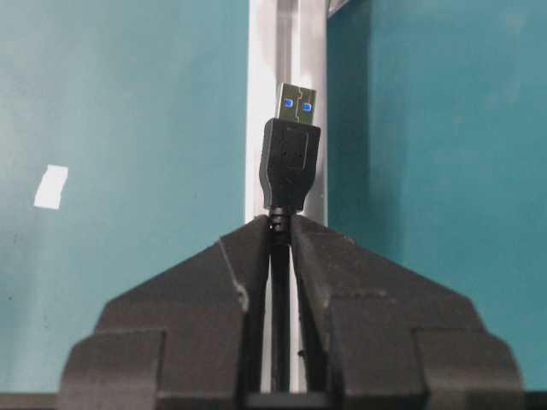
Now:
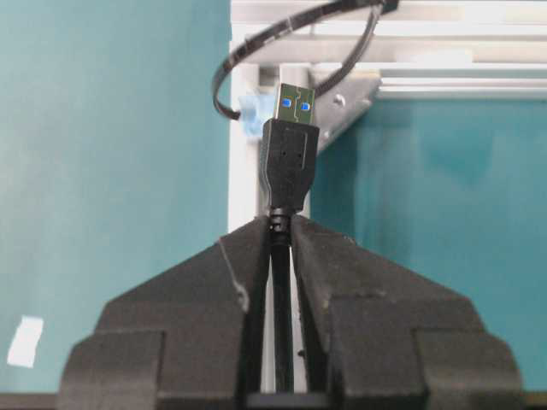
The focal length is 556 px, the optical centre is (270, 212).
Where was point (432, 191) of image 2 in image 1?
[435, 55]
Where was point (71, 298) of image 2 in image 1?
[94, 148]
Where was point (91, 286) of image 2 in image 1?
[113, 137]
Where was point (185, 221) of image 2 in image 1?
[201, 80]
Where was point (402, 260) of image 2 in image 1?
[407, 117]
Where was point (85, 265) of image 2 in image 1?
[107, 118]
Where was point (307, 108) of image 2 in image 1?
moved
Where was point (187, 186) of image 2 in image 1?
[204, 48]
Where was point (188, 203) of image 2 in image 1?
[205, 64]
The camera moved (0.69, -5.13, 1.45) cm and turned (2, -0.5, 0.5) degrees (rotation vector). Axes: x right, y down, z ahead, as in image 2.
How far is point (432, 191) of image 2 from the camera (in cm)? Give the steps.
In image 1: (435, 55)
Lens distortion: small
With the camera's turn undone = (435, 55) rotated by (-2, 0.5, -0.5) degrees = (437, 74)
Parallax in y = 74 − 191 = -117 px
Pixels from centre = 74 − 212 = -138 px
Depth = (focal length × move down − pixels from centre × move ahead) ÷ parallax = (556 × (-5.13) − (-138) × 1.45) ÷ (-117) = (-2852.28 − (-200.1)) ÷ (-117) = -2652.18 ÷ (-117) = 22.7 cm
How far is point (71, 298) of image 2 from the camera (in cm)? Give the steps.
In image 1: (94, 148)
Lens distortion: small
With the camera's turn undone = (94, 148) rotated by (-2, 0.5, -0.5) degrees = (99, 169)
Parallax in y = 169 − 298 = -129 px
Pixels from centre = 169 − 212 = -43 px
Depth = (focal length × move down − pixels from centre × move ahead) ÷ parallax = (556 × (-5.13) − (-43) × 1.45) ÷ (-129) = (-2852.28 − (-62.35)) ÷ (-129) = -2789.93 ÷ (-129) = 21.6 cm
